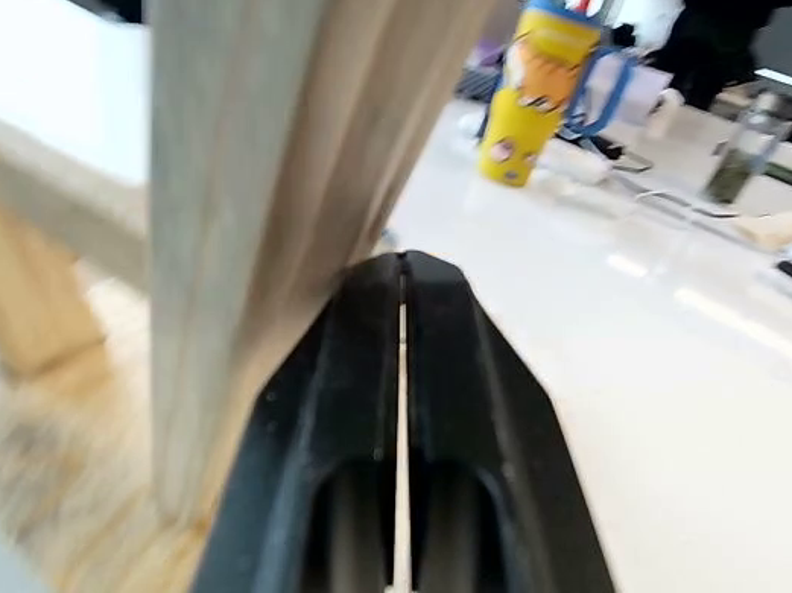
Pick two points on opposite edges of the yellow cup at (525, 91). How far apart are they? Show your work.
Physical size ≈ 8.0 cm
Edge pixels: (501, 80), (565, 109)
Size in the image = √((565 - 501)² + (109 - 80)²) = 70 px
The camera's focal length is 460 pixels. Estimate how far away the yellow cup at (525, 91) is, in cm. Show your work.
Depth = focal length · physical size / size in the image = 460 · 8.0 / 70 = 52.6 cm
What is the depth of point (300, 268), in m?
0.080
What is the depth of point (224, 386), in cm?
9.4
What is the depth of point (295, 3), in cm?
6.1
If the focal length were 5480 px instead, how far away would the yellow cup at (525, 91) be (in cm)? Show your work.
Depth = focal length · physical size / size in the image = 5480 · 8.0 / 70 = 626.3 cm
